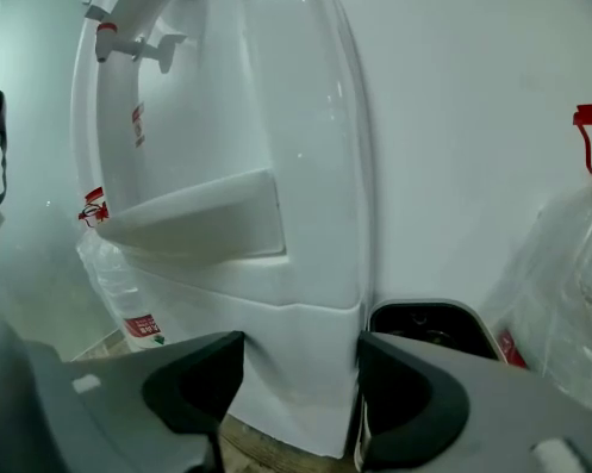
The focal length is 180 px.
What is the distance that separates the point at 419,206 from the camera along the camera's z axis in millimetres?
224

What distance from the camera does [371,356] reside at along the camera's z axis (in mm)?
67

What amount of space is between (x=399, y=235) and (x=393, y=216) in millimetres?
32

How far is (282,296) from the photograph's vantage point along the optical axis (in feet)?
0.245

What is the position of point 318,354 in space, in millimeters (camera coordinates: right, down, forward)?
(11, 57, 77)

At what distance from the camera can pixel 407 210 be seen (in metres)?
0.231

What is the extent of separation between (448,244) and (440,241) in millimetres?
16

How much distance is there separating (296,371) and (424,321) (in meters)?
0.304

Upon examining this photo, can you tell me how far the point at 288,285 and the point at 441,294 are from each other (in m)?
0.319

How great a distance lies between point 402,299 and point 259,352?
11.20 inches

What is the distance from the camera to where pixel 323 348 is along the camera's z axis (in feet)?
0.246

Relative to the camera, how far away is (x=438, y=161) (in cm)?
19.2

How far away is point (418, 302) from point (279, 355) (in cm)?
29.3

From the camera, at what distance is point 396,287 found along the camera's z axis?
0.908 ft

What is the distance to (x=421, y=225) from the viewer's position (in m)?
0.233

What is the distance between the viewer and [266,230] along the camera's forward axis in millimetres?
69

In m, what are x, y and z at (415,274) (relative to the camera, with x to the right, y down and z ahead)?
(0.197, 0.062, 0.260)

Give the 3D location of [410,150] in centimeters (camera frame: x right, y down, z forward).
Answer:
(15.0, -11.4, 20.1)
